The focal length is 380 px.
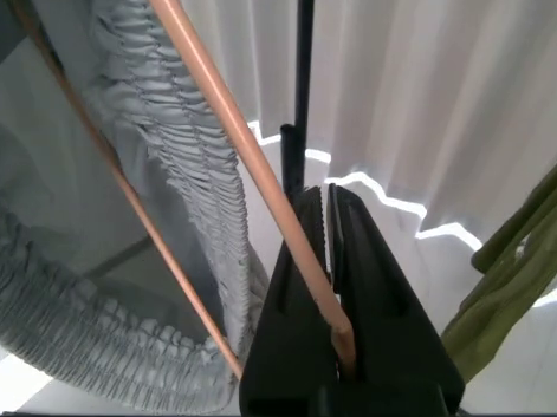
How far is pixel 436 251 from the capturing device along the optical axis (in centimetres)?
134.8

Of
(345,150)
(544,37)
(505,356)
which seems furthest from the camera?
(345,150)

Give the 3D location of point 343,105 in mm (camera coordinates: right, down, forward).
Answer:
(227, -358, 1322)

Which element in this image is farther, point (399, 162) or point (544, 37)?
point (399, 162)

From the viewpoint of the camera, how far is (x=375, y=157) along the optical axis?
4.683ft

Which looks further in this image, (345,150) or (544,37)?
(345,150)

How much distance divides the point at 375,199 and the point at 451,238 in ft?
1.034

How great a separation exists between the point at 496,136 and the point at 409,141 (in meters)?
0.279

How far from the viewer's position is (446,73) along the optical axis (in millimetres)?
1050

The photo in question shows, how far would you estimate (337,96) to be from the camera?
4.313 feet

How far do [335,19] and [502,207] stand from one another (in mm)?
788

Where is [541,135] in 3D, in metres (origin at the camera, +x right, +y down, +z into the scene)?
(0.697, -0.195, 0.978)

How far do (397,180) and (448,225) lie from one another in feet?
0.804

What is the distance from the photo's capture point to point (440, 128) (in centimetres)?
117.2

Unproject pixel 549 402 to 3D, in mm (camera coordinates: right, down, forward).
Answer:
(764, 548, 1033)

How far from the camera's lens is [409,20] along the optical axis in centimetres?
102.2

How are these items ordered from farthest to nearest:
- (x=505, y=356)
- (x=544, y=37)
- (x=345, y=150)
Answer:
(x=345, y=150)
(x=505, y=356)
(x=544, y=37)

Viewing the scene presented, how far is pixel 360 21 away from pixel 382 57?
0.128 meters

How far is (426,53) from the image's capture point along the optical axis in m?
1.050

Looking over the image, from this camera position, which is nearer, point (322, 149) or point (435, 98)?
point (435, 98)

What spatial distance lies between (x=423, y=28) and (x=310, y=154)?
699 mm

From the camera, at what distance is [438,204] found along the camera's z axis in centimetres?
131.7

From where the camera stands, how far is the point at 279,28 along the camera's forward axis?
1.317 meters
